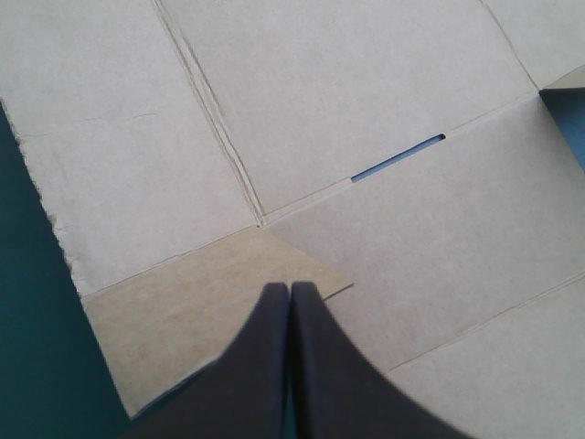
> So how far is point (86, 161) from point (176, 61)? Give it in metres. No need to be exact. Use a full sentence.
A string stretched from point (86, 161) to point (176, 61) would measure 0.08 m.
> How far off is point (413, 176) from point (290, 158)? Give it in metres. No need to be exact. Use a full sentence.
Taking depth into account, point (290, 158) and point (413, 176) are 0.07 m apart.
> What is the distance between the camera and point (176, 61)? Give it in metres. No need to be exact. Use a full sentence.
Point (176, 61) sits 0.27 m from the camera.
> What distance separates point (86, 161) from the camera? Give it in metres. No need to be exact. Use a full sentence.
In camera coordinates, point (86, 161) has a depth of 0.26 m.
